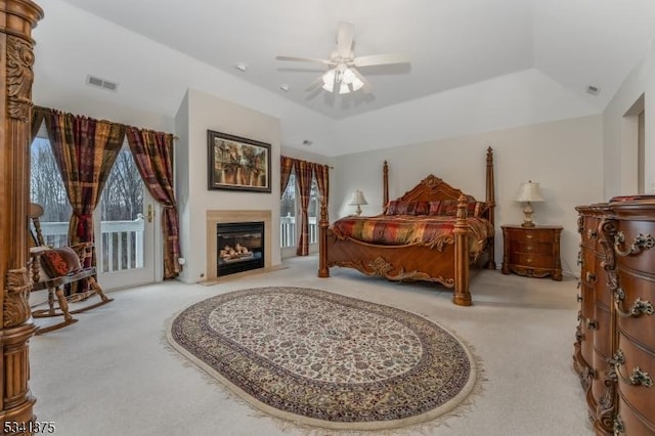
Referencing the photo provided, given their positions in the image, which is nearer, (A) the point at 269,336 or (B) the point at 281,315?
(A) the point at 269,336

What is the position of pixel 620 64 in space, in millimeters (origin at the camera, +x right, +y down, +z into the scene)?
(2977, -1553, 2963)

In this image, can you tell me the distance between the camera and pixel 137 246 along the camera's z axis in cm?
402

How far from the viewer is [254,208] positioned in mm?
4875

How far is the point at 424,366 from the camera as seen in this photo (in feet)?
6.01

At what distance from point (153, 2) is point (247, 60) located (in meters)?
1.20

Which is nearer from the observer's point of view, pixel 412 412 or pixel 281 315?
pixel 412 412

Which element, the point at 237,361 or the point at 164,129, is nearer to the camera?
the point at 237,361

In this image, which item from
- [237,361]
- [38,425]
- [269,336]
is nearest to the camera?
[38,425]

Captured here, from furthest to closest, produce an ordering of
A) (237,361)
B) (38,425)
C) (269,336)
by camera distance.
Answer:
(269,336) → (237,361) → (38,425)

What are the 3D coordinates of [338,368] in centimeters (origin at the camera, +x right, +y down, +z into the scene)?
(7, 94, 181)

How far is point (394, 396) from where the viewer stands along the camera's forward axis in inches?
60.8

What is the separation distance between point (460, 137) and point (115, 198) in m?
5.49

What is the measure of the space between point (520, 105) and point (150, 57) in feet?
16.8

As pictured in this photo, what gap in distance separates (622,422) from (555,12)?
10.7 ft

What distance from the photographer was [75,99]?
3.39 m

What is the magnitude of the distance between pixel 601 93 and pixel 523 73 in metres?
0.94

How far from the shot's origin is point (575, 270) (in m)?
4.23

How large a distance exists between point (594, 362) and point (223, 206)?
14.0 ft

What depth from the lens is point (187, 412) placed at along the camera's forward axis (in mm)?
1443

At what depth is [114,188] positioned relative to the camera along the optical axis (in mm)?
3799

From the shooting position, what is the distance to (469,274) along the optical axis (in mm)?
3260

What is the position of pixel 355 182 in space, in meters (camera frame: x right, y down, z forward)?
(0.66, -0.82, 6.81)
